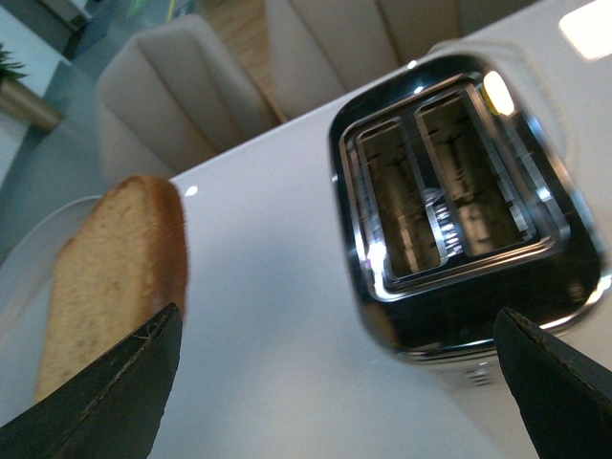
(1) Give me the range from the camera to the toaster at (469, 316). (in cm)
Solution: 22.2
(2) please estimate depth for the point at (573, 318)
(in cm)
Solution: 19.9
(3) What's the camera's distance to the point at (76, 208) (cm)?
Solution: 26.3
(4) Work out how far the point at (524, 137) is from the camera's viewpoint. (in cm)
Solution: 25.6
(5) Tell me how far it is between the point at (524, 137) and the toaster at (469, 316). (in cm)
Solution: 13.0
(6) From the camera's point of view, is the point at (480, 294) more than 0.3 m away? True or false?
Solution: False.
